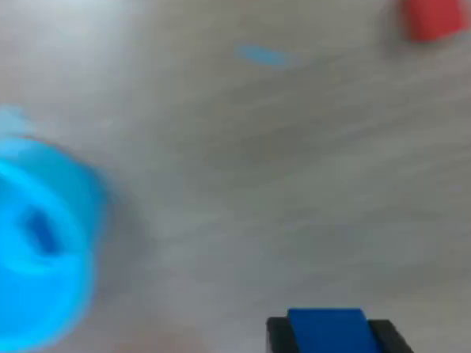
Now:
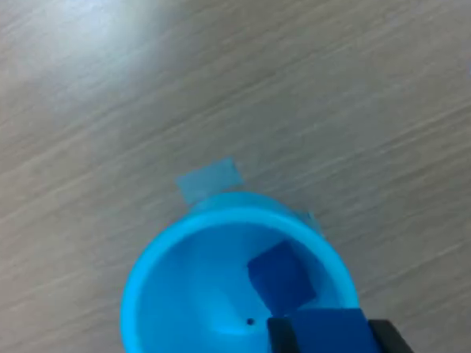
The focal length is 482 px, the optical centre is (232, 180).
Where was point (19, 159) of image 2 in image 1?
out of view
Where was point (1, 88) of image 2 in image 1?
out of view
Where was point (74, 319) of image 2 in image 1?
out of view
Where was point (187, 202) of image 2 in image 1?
out of view
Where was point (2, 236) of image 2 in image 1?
out of view
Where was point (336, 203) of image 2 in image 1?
[105, 157]
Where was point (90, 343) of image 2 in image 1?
out of view
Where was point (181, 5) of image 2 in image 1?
out of view
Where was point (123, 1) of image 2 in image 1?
out of view
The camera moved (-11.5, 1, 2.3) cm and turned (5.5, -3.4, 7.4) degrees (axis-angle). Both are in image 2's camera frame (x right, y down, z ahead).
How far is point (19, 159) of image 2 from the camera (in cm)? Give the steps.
In image 1: out of view, so can't triangulate
Estimated depth ≈ 26.5 cm
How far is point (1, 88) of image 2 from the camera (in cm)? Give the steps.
In image 1: out of view, so can't triangulate
Estimated depth ≈ 25.8 cm
